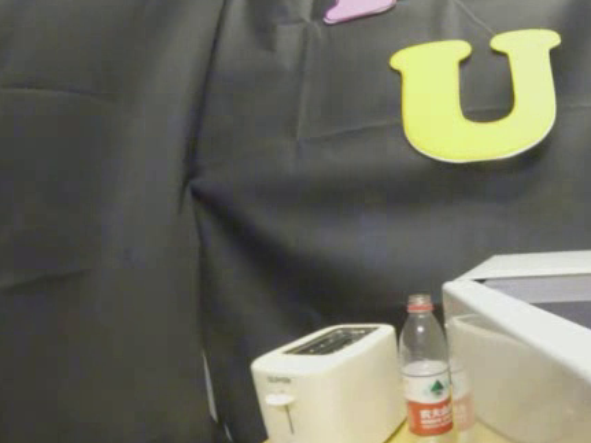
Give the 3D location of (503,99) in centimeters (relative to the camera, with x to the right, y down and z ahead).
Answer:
(37.7, -29.0, 76.7)

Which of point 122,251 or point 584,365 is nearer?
point 584,365

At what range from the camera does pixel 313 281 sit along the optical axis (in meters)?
0.891

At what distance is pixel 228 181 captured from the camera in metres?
1.009

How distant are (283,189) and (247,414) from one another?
591 mm

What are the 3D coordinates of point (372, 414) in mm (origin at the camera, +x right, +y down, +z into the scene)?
(91, 296, 537)

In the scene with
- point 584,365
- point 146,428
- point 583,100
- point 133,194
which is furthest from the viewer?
point 133,194

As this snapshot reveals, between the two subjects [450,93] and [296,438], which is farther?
[450,93]

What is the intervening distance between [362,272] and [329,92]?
1.486ft

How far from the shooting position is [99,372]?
761 mm

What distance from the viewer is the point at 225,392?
3.263 ft

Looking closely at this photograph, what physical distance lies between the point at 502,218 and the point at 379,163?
0.270 m

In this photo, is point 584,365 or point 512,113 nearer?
point 584,365

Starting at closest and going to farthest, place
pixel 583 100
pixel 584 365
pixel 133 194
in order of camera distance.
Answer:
pixel 584 365
pixel 583 100
pixel 133 194

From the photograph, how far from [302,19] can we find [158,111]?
1.377 feet

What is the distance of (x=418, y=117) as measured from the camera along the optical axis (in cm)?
82.8

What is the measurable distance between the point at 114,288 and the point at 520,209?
2.644 ft

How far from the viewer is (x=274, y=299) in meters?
0.951

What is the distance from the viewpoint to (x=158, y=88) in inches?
39.50

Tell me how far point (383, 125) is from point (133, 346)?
70.2 centimetres

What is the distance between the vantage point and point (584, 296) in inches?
13.17

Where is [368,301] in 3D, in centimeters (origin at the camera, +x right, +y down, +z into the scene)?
(14.0, 17.5, 83.1)

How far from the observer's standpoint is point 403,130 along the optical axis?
84.0 centimetres
